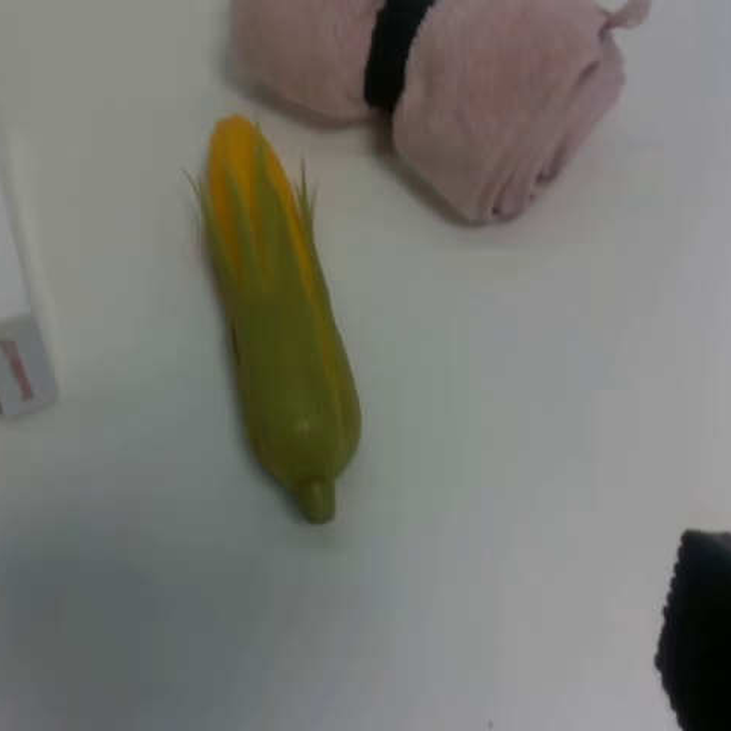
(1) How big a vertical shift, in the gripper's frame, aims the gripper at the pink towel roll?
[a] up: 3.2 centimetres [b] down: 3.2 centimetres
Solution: a
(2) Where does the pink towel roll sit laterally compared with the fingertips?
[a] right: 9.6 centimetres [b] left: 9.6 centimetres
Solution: a
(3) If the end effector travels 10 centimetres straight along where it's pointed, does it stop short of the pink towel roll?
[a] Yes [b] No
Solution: a
